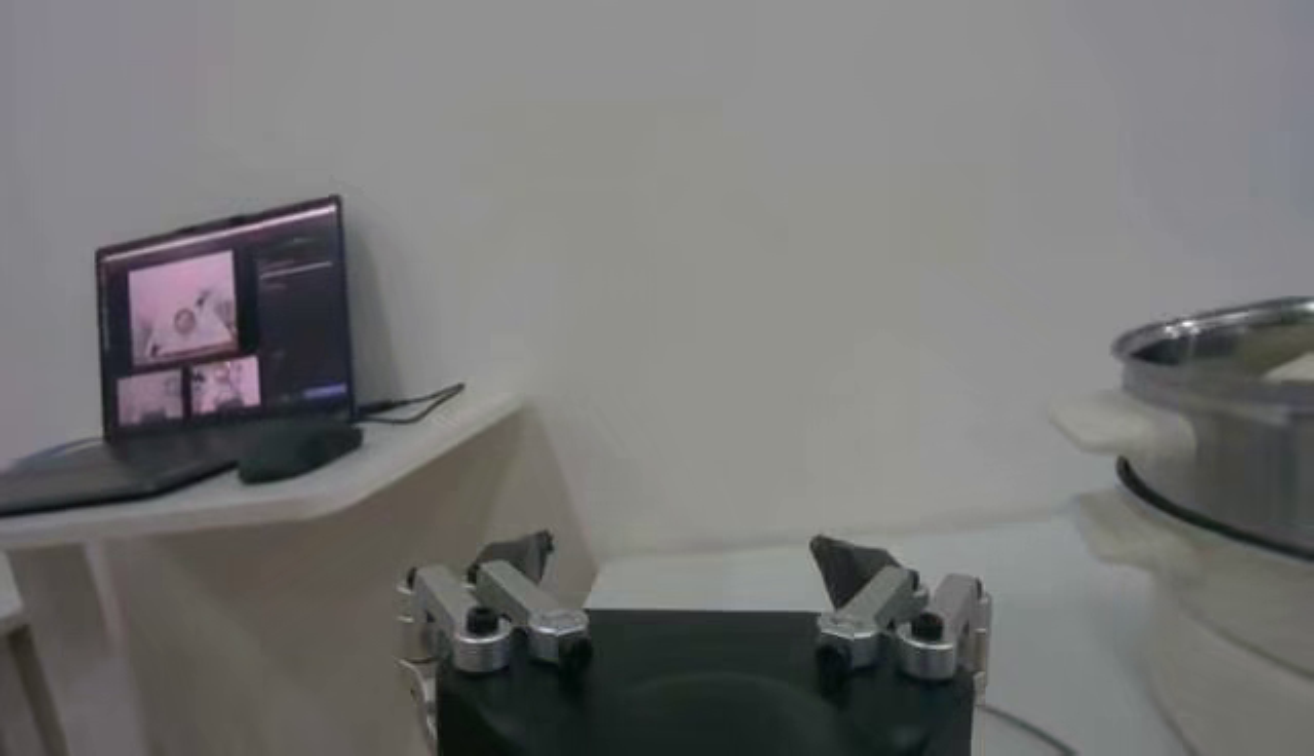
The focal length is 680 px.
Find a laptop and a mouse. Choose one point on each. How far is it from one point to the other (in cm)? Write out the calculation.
Laptop: pixel (220, 294), depth ≈ 79.6 cm
Mouse: pixel (302, 444), depth ≈ 52.1 cm
Gap across the image ≈ 28.8 cm
Depth gap = 79.6 - 52.1 = 27.5 cm
Straight-line distance = sqrt(gap across the image^2 + depth gap^2) = sqrt(28.8^2 + 27.5^2) = 39.8 cm
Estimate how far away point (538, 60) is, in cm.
73.1
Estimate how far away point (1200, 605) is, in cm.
33.5
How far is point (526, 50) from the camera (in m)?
0.732
